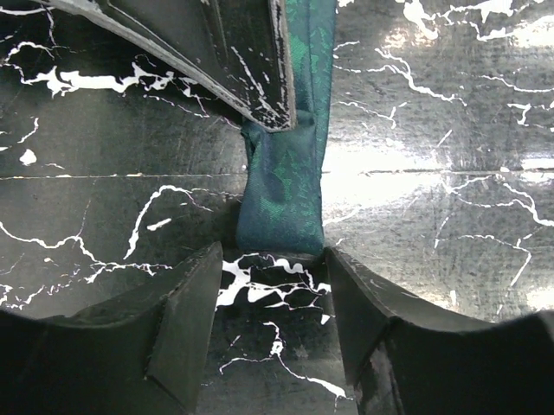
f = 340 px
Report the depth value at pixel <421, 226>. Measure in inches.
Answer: 6.2
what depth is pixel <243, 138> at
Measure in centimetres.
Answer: 15.3
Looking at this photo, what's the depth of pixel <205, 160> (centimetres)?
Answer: 15.3
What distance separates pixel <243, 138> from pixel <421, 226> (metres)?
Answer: 0.092
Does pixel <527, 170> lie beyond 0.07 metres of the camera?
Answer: Yes.
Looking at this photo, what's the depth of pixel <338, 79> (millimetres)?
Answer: 155
